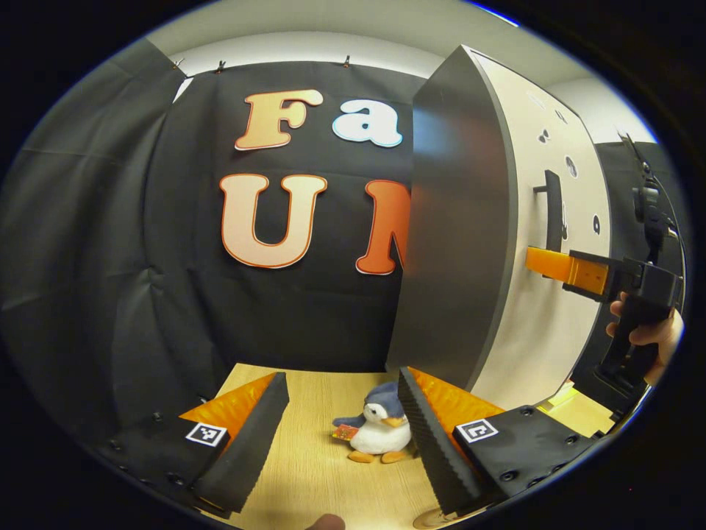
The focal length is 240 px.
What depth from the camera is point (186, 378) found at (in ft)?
2.037

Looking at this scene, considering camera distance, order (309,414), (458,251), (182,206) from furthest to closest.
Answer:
(182,206)
(309,414)
(458,251)

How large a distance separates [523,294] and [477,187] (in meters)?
0.180

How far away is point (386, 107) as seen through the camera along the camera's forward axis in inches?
27.01

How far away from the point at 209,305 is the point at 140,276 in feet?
0.896

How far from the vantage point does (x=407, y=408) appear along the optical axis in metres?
0.117

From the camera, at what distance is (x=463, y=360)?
281 millimetres

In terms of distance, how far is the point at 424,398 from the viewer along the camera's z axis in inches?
4.13

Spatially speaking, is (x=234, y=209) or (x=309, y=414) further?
(x=234, y=209)

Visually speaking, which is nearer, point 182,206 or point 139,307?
point 139,307

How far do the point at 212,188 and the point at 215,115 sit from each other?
1.132 ft

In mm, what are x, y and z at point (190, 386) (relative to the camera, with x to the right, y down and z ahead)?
(-620, 539, 631)

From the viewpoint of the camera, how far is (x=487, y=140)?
0.826 ft

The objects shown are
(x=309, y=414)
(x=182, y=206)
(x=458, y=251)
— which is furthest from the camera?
(x=182, y=206)

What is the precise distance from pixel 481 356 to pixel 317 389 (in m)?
0.523

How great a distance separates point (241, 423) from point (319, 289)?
625 millimetres

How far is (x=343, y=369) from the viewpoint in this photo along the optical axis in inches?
29.72

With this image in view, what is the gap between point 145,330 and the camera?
1.634 feet

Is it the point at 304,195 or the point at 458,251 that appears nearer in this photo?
the point at 458,251

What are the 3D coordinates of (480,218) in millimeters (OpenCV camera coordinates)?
(179, -74, 289)

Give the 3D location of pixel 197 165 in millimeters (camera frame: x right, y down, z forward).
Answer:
(-519, -387, 601)

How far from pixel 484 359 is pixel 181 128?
1.080 m

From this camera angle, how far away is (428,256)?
0.453 metres
